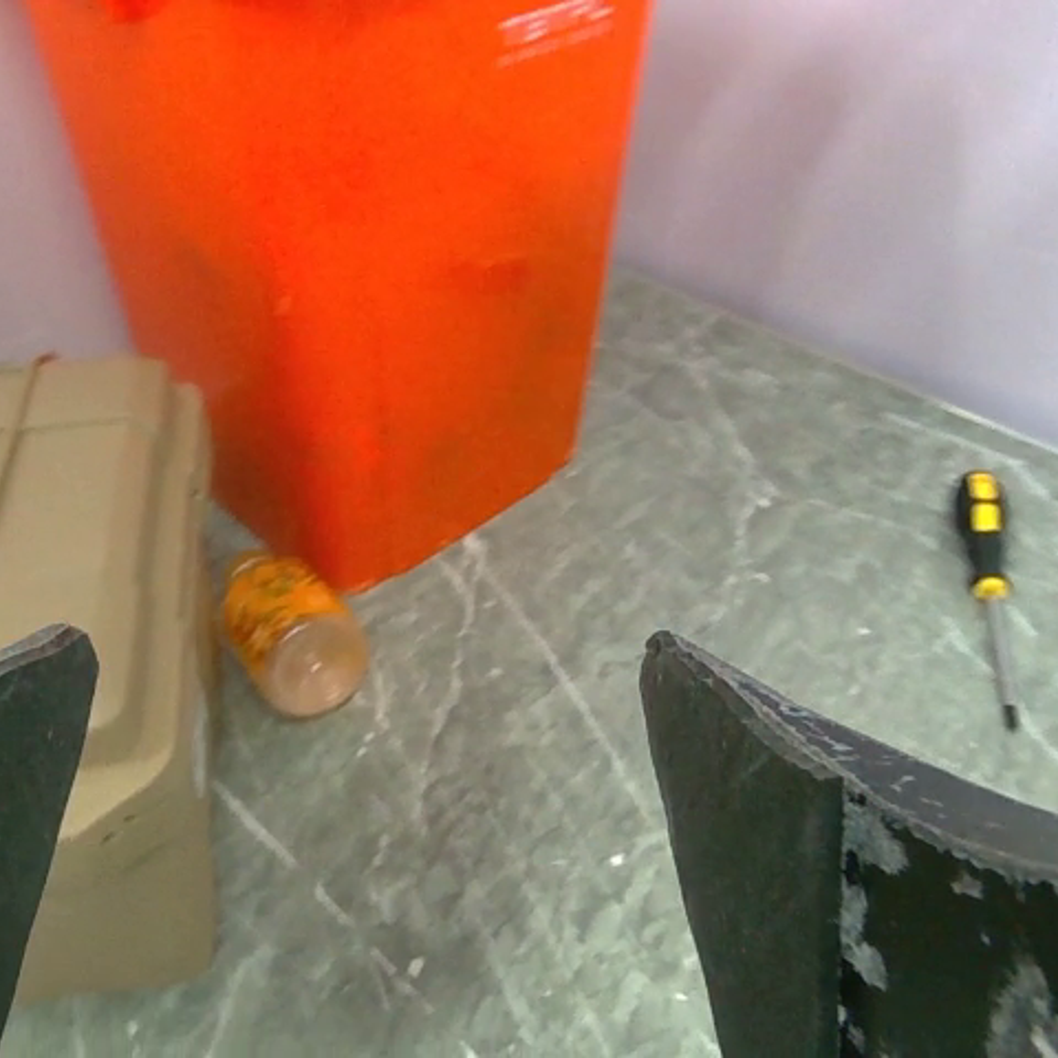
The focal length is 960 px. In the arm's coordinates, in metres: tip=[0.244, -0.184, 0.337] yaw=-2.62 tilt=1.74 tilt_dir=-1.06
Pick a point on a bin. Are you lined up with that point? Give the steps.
Bin: pixel (349, 153)
Going straight down, the gripper lands: below the image
Offset right in the image: about -0.022 m
Offset up in the image: about 0.316 m
Image right, in the arm's axes = (cos(yaw), sin(yaw)) = (cos(-2.62), sin(-2.62)) = (-0.867, -0.498)
Image up, in the arm's axes = (-sin(yaw), cos(yaw)) = (0.498, -0.867)
Move = offset right * image right + offset up * image up = -0.022 * (-0.867, -0.498) + 0.316 * (0.498, -0.867) = (0.176, -0.263) m
New position = tip + move = (0.244, -0.184) + (0.176, -0.263) = (0.420, -0.447) m
Distance to move = sqrt(0.176^2 + (-0.263)^2) = 0.316 m
Lined up (within 0.02 m)? 0.316 >= 0.02, so no
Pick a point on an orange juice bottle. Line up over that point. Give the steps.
Orange juice bottle: pixel (292, 629)
Going straight down, the gripper lands: below the image
Offset right in the image: about -0.062 m
Offset up in the image: about 0.237 m
Image right, in the arm's axes = (cos(yaw), sin(yaw)) = (cos(-2.62), sin(-2.62)) = (-0.867, -0.498)
Image up, in the arm's axes = (-sin(yaw), cos(yaw)) = (0.498, -0.867)
Move = offset right * image right + offset up * image up = -0.062 * (-0.867, -0.498) + 0.237 * (0.498, -0.867) = (0.172, -0.175) m
New position = tip + move = (0.244, -0.184) + (0.172, -0.175) = (0.416, -0.359) m
Distance to move = sqrt(0.172^2 + (-0.175)^2) = 0.245 m
Lined up already (within 0.02 m)? 0.245 >= 0.02, so no
